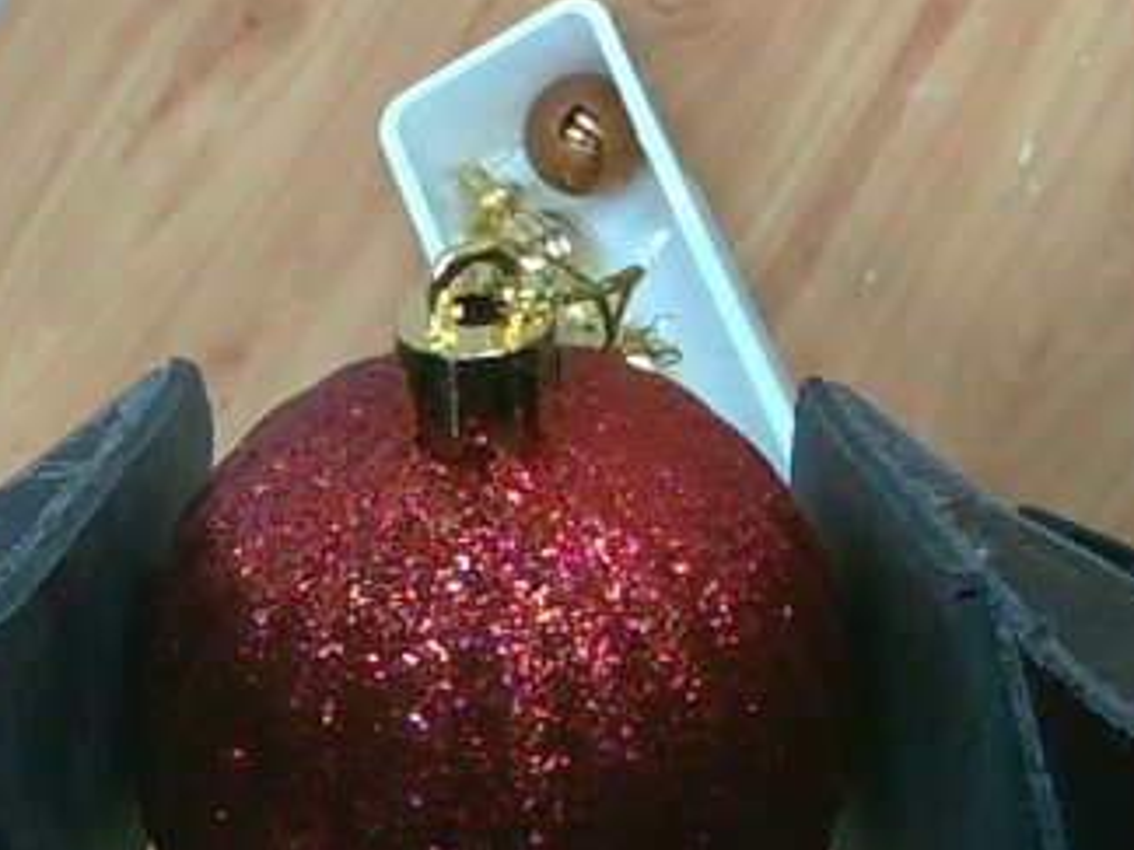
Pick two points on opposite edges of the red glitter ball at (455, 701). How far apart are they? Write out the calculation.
Actual span ≈ 5.0 cm
Opposite edges: (141, 701), (845, 701)
Apparent span = 845 - 141 = 704 px
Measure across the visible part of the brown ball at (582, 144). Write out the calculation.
Actual span ≈ 4.2 cm
Opposite edges: (553, 86), (603, 186)
Apparent span = sqrt((603 - 553)^2 + (186 - 86)^2) = 112 px
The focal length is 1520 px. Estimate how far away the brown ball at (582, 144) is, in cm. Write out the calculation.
Depth = focal length * actual span / apparent span = 1520 * 4.2 / 112 = 57.0 cm
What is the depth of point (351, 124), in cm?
66.5
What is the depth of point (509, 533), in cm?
10.2
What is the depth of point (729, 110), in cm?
59.3
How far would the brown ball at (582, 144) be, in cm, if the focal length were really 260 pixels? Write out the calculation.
Depth = focal length * actual span / apparent span = 260 * 4.2 / 112 = 9.8 cm
